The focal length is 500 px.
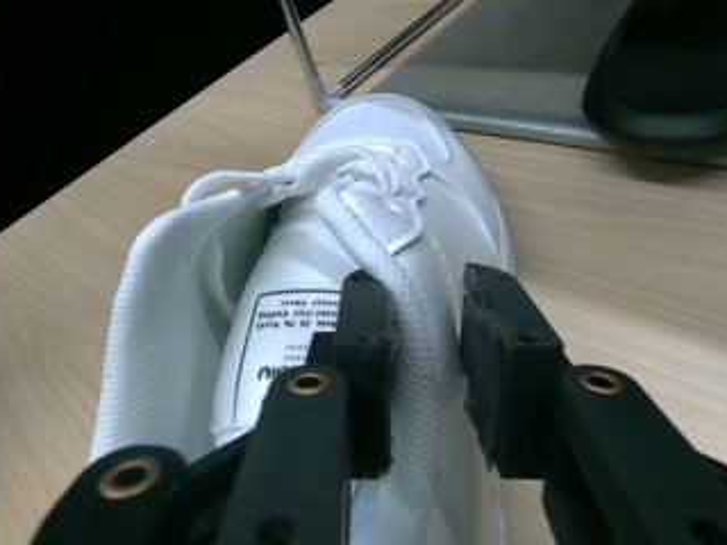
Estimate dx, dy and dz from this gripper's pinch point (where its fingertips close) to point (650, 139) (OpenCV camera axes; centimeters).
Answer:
(11.1, -6.4, 9.5)

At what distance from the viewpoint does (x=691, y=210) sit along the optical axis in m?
0.211

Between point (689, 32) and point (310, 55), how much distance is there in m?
0.235

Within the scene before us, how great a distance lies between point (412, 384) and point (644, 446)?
4.2cm

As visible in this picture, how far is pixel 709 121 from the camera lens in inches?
7.67

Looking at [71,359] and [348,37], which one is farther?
[348,37]

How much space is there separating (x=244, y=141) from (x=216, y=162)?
0.091ft

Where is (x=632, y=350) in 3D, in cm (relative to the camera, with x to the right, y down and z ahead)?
(9.8, 2.9, 17.6)

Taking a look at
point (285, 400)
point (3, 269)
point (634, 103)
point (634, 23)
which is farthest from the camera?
point (3, 269)

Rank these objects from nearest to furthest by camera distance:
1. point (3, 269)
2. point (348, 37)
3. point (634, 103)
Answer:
point (634, 103)
point (3, 269)
point (348, 37)

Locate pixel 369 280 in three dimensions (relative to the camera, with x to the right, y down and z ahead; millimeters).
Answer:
(1, 2, 98)

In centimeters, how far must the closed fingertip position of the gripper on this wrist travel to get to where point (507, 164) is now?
18.4

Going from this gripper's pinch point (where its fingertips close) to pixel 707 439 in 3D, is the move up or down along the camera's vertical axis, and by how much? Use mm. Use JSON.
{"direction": "down", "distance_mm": 45}

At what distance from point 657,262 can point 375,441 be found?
172 millimetres

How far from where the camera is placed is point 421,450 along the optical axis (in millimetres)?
89

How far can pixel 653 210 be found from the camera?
21.7 cm

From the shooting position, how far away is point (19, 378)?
0.273 m

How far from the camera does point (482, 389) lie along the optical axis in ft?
0.281

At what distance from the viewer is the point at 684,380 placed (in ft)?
0.534

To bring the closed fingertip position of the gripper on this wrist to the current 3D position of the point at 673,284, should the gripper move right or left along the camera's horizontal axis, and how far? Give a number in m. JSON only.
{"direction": "right", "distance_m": 0.109}

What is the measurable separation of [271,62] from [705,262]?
436mm

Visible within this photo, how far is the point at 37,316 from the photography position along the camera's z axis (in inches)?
12.14

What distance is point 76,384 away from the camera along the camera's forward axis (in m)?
0.254

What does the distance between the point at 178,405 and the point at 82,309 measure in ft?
0.750

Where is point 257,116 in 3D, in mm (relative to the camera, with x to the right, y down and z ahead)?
(-88, -131, 417)

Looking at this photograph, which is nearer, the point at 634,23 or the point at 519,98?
the point at 634,23

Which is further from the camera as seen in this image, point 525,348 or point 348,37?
point 348,37
